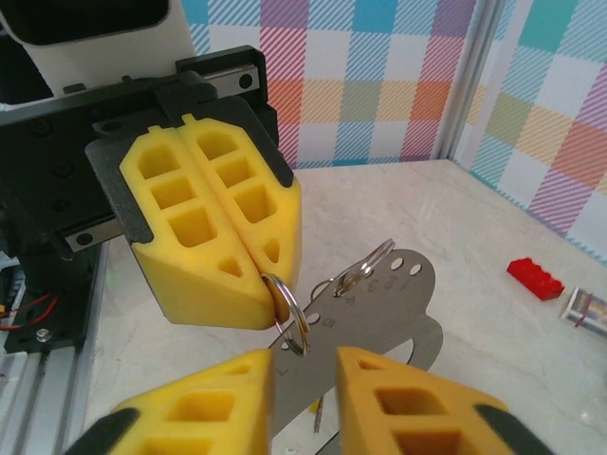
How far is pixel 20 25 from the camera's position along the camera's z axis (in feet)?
0.355

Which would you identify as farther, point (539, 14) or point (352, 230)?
point (539, 14)

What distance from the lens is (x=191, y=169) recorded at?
106 mm

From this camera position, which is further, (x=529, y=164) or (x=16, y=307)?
(x=529, y=164)

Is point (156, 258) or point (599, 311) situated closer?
point (156, 258)

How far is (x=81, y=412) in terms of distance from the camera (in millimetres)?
324

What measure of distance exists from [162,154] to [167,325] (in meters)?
0.341

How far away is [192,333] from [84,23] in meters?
0.342

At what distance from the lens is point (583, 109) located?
0.608 metres

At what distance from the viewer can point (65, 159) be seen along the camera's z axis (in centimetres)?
12.1

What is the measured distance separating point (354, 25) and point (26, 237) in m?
0.628

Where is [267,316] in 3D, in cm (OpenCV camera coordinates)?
(-0.8, 2.2, 9.6)

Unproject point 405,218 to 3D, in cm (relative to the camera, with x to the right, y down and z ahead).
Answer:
(18.1, -1.8, 63.4)

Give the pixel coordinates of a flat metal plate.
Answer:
(398,303)

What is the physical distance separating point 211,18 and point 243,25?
0.054m

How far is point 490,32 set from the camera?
2.469 feet

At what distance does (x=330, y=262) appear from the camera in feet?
1.714

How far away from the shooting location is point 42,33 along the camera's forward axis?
112 millimetres
